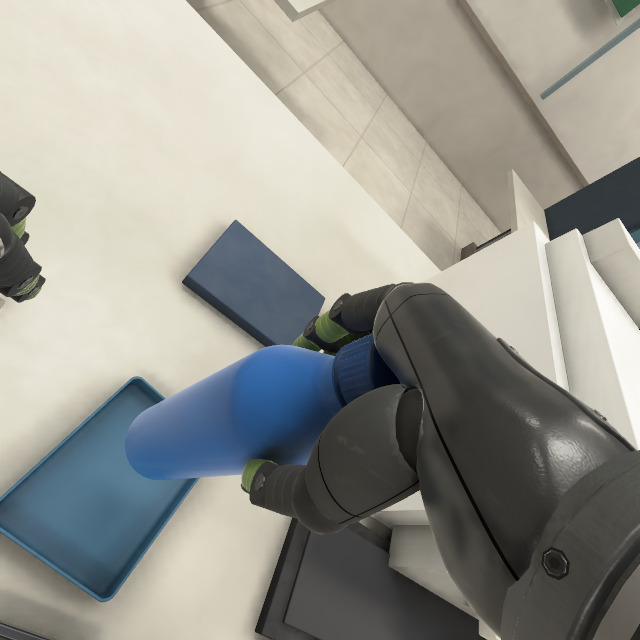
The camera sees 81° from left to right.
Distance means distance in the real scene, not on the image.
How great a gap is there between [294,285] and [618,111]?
13.164 ft

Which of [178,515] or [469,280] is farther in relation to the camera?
[469,280]

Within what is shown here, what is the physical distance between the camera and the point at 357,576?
53.2 cm

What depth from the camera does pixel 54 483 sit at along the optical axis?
0.378 meters

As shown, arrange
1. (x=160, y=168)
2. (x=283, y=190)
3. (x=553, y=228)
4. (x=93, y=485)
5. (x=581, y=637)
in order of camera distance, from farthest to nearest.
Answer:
1. (x=553, y=228)
2. (x=283, y=190)
3. (x=160, y=168)
4. (x=93, y=485)
5. (x=581, y=637)

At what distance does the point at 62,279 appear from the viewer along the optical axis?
457 mm

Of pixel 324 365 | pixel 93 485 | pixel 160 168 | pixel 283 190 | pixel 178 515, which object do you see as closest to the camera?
pixel 324 365

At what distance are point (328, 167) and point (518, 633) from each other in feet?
3.277

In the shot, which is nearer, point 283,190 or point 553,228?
point 283,190

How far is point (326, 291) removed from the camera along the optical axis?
0.763m

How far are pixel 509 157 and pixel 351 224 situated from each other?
3523 millimetres

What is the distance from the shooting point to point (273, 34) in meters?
2.590

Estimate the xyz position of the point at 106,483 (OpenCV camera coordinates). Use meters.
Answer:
(-0.234, 0.179, 0.405)

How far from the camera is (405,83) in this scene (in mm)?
3464

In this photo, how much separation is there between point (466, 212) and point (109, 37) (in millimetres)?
3632

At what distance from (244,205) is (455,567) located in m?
0.709

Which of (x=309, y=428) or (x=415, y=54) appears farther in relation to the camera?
(x=415, y=54)

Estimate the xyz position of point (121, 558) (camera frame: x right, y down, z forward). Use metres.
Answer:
(-0.209, 0.251, 0.389)

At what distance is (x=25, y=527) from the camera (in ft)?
1.156

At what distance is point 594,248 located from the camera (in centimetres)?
66.8

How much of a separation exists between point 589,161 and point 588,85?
0.674 metres

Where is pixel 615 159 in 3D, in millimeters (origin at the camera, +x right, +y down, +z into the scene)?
(2737, -1487, 3428)

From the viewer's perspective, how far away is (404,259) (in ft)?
3.353
